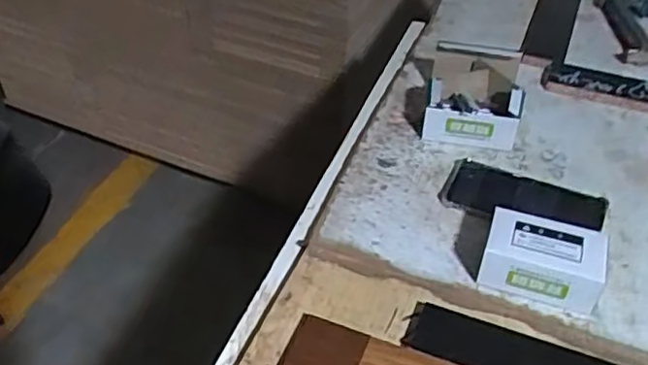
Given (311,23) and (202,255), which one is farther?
(202,255)

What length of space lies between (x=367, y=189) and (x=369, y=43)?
2.629 feet

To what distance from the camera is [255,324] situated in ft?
2.076

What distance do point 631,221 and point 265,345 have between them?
418 millimetres

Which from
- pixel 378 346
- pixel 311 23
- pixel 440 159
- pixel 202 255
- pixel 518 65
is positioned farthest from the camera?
pixel 202 255

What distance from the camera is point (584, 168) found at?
2.559 feet

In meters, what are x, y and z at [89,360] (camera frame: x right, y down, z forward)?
(-0.547, 0.415, 1.517)

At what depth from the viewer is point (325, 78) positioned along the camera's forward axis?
1.436 m

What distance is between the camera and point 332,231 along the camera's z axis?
70.7 centimetres

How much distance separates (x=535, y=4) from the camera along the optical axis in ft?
3.523

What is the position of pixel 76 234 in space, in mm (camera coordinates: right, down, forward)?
(-721, 151, 1891)

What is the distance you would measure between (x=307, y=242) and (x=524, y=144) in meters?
0.311

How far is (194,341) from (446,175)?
95.8cm

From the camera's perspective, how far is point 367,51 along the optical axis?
1.496 m

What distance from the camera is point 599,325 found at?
2.034ft

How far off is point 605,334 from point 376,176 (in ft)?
0.974

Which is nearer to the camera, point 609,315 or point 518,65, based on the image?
point 609,315

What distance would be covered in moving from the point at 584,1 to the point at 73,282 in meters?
1.362

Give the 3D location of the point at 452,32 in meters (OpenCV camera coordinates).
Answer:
(0.200, -0.234, 1.013)

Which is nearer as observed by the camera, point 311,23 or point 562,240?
point 562,240

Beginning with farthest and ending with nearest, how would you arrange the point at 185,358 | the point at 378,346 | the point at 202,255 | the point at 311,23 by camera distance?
the point at 202,255
the point at 185,358
the point at 311,23
the point at 378,346

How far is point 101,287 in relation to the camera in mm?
1684

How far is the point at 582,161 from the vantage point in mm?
787
